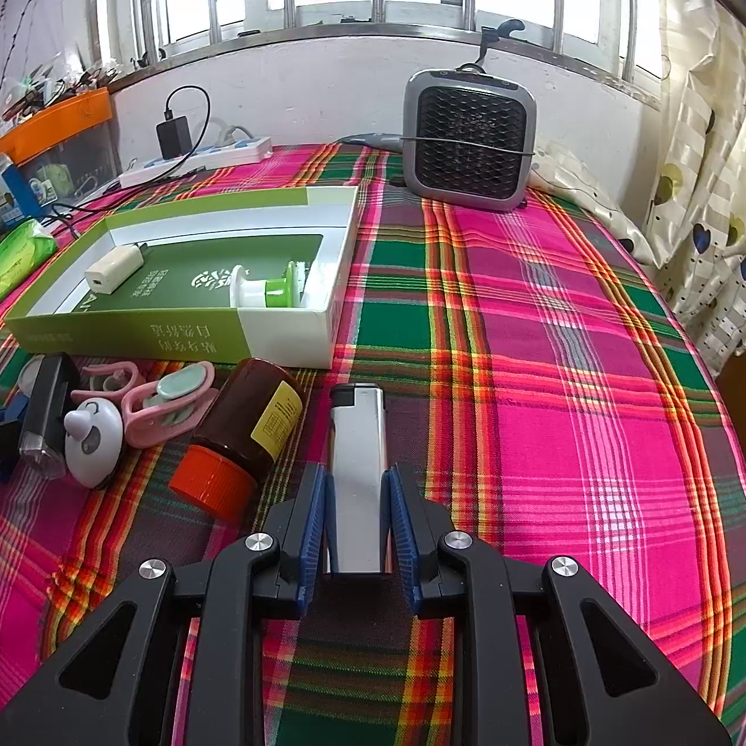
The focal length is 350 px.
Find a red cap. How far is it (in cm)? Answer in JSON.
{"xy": [210, 480], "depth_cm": 10.1}
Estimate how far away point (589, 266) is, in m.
0.23
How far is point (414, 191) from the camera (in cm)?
29.4
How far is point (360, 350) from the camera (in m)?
0.17
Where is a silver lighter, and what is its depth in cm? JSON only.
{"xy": [357, 524], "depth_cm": 11.0}
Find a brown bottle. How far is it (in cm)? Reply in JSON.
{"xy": [239, 439], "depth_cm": 11.0}
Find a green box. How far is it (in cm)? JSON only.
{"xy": [194, 338], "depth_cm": 15.4}
